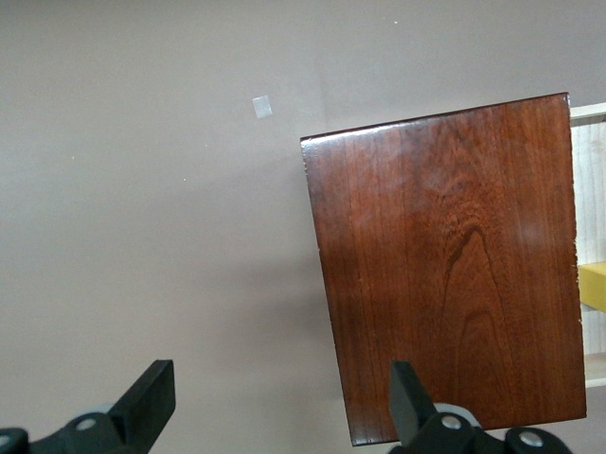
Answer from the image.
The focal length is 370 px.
What is the distance between the camera and the spot at pixel column 559, row 356?

About 38.2 centimeters.

Identify whichever of the spot at pixel column 543, row 127 and the spot at pixel column 30, row 220 lies farther from the camera.

The spot at pixel column 30, row 220.

Distance of the spot at pixel column 376, row 404 relative to the spot at pixel column 568, row 157?

About 31.8 centimeters.

